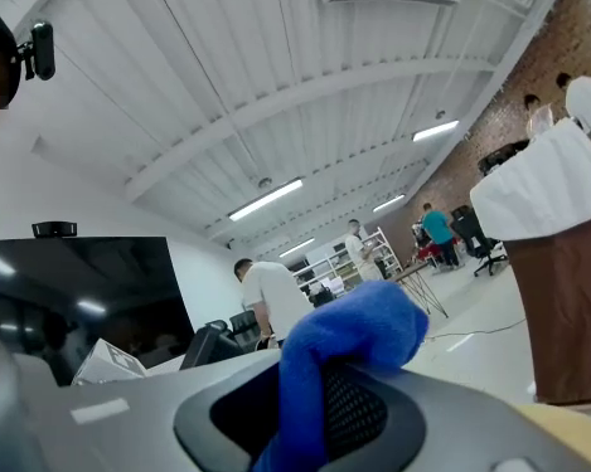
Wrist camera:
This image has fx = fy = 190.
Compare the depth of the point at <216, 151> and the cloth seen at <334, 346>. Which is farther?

the point at <216, 151>

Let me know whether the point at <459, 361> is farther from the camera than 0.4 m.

yep

